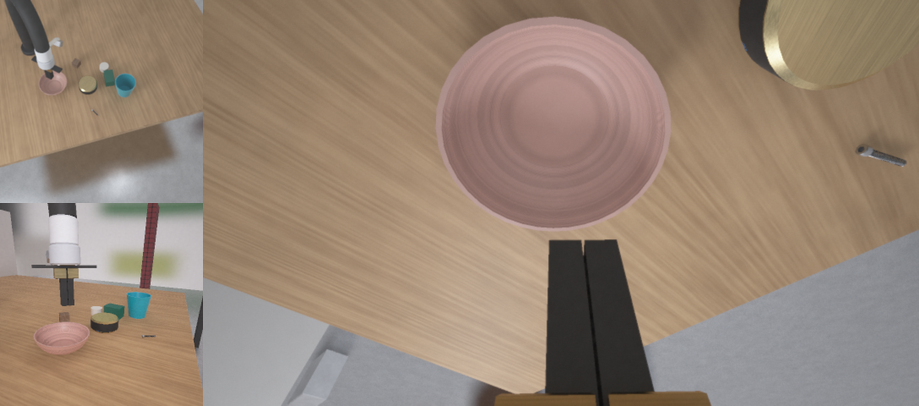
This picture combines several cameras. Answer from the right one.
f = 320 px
Input: What's the z-distance of the bowl @ (553, 124) from the camera? Tell me briefly.
Output: It's roughly 20.4 centimeters from the lens.
Input: Could you estimate how far the bolt @ (879, 155) is from the camera? Tell me briefly.
Output: Somewhere near 21.9 centimeters.
Input: Distance from camera: which is greater, the spot at pixel (377, 350) or the spot at pixel (653, 191)? Tell me briefly.
Output: The more distant is the spot at pixel (377, 350).
